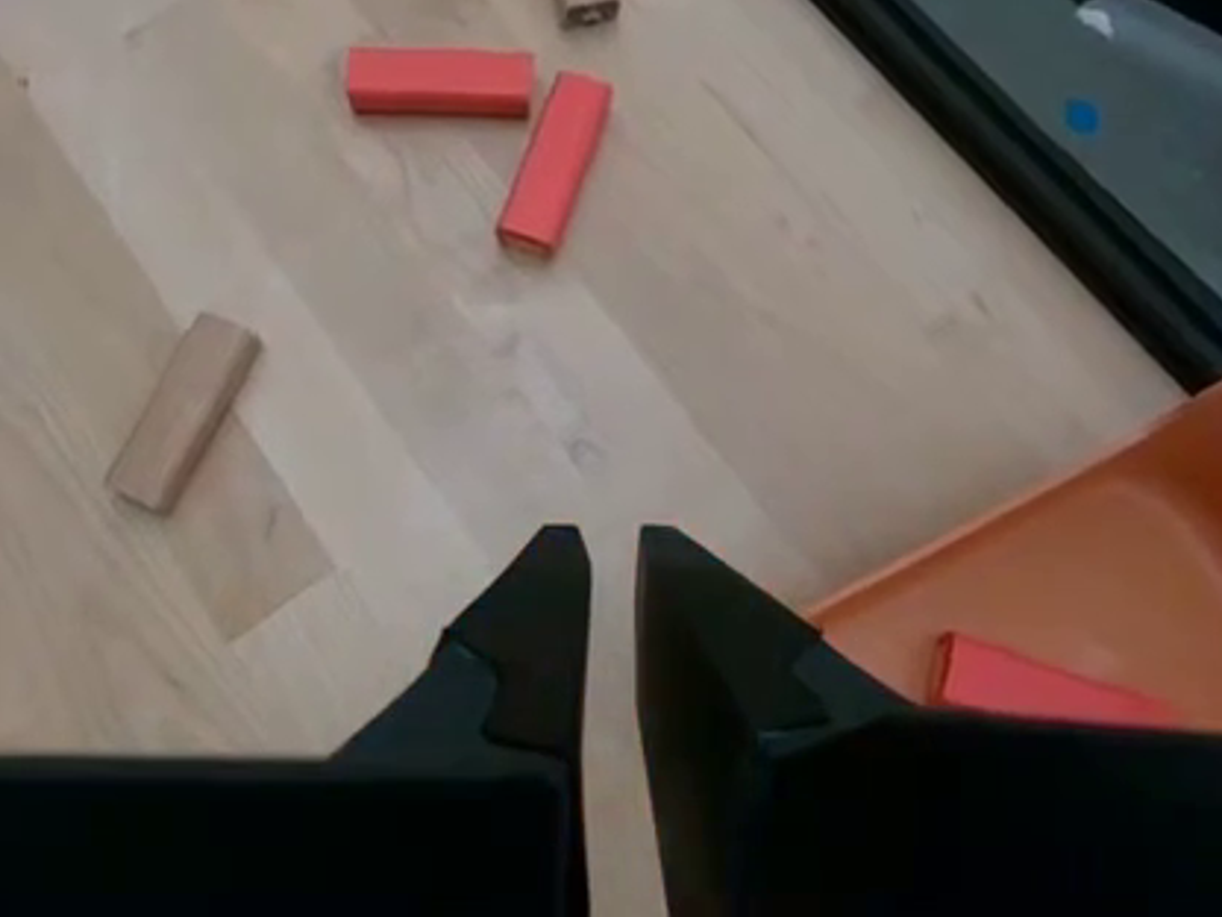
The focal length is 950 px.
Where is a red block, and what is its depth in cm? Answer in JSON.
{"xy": [1035, 680], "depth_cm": 31.6}
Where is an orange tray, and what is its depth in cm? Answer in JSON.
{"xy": [1197, 536], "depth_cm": 33.5}
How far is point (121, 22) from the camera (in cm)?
42.0
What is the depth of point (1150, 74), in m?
1.34
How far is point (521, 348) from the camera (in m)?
0.37
